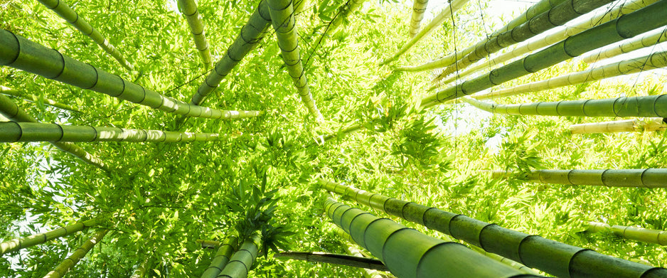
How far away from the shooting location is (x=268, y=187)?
3435 mm

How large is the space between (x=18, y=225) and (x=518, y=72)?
664 cm

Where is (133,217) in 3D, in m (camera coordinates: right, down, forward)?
(-1.92, 0.75, 4.00)

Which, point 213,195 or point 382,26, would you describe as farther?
point 382,26

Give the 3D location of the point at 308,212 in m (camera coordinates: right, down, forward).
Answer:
(-0.23, 0.63, 3.74)

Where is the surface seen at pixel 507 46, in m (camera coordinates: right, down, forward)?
(1.38, -0.74, 3.79)

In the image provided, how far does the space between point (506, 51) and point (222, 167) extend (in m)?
5.37

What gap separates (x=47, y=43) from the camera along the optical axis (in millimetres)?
5143

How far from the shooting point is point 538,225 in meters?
4.56

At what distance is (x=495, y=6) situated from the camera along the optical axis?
8935 millimetres

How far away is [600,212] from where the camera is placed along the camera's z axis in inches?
219

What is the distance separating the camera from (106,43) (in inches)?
171

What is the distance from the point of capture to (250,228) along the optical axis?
2848 millimetres

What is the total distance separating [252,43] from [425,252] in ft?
6.70

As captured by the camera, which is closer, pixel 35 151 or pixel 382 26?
pixel 35 151

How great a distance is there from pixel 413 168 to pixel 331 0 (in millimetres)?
2030

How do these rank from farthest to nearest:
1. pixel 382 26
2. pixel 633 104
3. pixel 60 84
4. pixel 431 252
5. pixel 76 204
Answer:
1. pixel 382 26
2. pixel 60 84
3. pixel 76 204
4. pixel 633 104
5. pixel 431 252

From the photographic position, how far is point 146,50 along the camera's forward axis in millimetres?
4260

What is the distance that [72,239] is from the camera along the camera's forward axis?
15.1 ft

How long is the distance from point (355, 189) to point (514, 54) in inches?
112

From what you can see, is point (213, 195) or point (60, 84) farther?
point (60, 84)

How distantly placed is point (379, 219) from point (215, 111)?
8.00 ft

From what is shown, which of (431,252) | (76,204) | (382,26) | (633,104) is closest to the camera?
(431,252)
